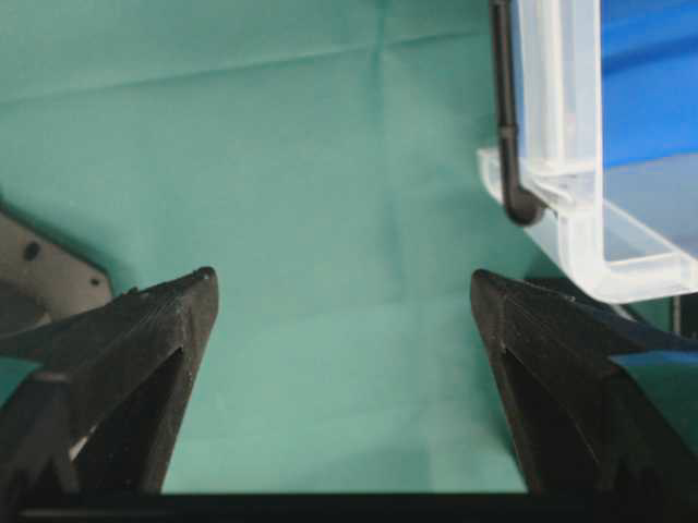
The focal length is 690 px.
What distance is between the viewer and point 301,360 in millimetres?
467

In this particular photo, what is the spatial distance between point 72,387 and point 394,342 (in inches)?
14.99

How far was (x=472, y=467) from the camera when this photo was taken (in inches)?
20.00

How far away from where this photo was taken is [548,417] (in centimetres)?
13.1

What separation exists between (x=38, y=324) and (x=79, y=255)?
0.053 m

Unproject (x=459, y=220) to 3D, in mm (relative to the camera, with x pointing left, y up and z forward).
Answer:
(-77, 23, 442)

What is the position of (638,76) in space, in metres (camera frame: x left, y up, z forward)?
(-0.176, 0.105, 0.405)

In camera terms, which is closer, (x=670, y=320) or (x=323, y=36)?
(x=323, y=36)

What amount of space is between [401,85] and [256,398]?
0.228 m

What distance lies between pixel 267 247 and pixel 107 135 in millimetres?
116

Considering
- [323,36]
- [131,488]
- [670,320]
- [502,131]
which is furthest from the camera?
[670,320]

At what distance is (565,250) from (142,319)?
209mm

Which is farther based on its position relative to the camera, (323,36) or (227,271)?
(227,271)

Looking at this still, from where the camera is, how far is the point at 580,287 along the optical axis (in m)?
0.289

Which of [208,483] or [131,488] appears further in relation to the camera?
[208,483]

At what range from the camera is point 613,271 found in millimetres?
285

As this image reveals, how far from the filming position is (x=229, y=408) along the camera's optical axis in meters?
0.475

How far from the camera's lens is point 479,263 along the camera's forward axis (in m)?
0.454

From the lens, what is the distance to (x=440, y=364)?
0.477m

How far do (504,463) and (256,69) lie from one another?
0.329 m

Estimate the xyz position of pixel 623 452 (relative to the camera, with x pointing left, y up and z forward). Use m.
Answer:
(-0.037, -0.025, 0.089)

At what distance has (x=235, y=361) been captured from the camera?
1.519 feet

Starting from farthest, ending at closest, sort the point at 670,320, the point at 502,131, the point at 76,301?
the point at 670,320
the point at 76,301
the point at 502,131
